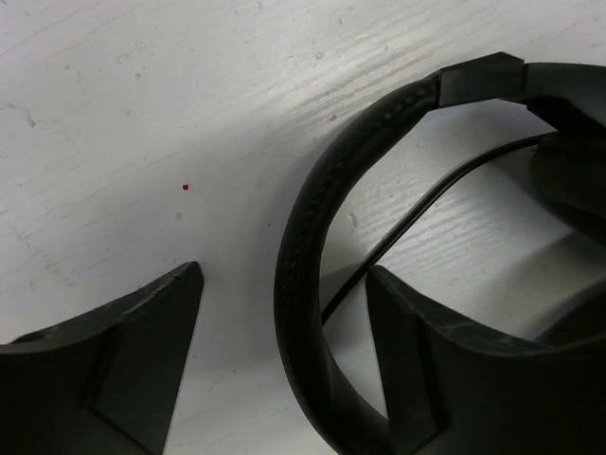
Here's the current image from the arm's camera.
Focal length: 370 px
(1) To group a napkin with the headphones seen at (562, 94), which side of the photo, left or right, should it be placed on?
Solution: Right.
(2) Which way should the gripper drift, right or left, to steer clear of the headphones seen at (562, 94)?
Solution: Left.
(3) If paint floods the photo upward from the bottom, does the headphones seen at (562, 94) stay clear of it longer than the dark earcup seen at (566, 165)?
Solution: Yes.
